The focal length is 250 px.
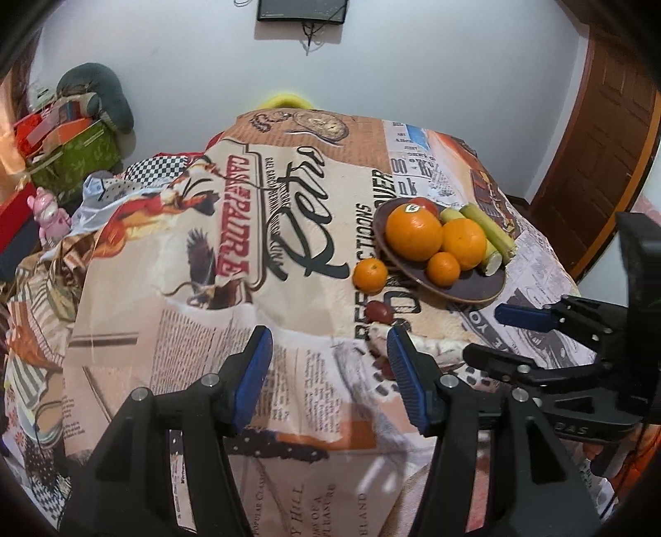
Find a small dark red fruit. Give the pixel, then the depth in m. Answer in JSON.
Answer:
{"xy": [379, 312], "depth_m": 0.225}

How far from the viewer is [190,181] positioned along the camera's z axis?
11.27 inches

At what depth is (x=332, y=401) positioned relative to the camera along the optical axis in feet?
0.57

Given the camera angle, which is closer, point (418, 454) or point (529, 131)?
point (418, 454)

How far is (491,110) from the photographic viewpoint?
3.875ft

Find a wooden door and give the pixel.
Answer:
(595, 165)

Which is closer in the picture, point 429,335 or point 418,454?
point 418,454

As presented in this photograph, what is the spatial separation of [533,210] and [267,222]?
2403 mm

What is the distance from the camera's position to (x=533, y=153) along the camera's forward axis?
4.748 ft

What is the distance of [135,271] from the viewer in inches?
8.01

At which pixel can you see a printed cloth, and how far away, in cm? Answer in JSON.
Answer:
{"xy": [248, 231], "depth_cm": 28.1}

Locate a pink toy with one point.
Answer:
[49, 215]

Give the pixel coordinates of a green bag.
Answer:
[72, 159]

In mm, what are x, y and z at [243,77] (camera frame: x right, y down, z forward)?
(-430, -921, 939)

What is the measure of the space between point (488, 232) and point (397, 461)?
298mm

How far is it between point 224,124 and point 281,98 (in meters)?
0.33

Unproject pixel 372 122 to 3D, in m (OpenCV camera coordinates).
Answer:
(0.108, -0.375, 0.586)

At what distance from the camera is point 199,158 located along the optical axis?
1.051ft

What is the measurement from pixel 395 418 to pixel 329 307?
0.12 m

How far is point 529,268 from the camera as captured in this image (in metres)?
0.32

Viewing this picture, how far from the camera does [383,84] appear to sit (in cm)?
106.9

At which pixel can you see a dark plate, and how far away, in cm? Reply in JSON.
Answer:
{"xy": [474, 287], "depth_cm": 27.0}

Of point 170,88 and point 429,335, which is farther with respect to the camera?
point 170,88
